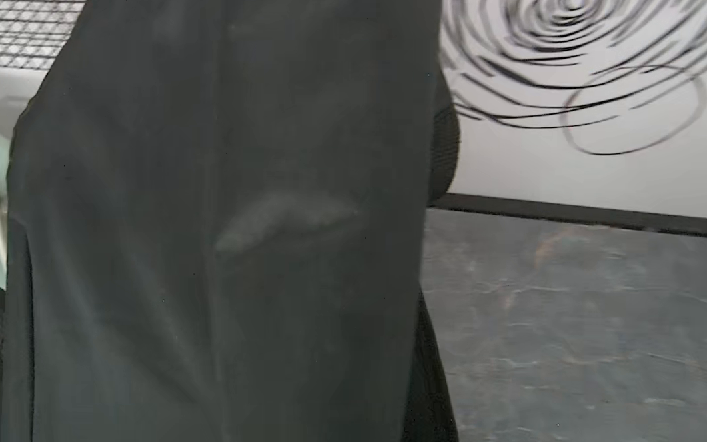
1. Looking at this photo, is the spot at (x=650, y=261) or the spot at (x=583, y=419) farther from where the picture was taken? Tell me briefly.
The spot at (x=650, y=261) is further away.
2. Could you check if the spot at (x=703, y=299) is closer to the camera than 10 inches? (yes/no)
no
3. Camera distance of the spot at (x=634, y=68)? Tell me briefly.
Looks like 18.8 inches.
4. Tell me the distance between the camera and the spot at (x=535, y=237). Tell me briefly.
The camera is 21.8 inches from the spot at (x=535, y=237).
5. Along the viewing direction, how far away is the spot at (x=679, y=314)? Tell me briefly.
The depth is 20.2 inches.
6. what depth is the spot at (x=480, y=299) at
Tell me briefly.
About 20.2 inches.
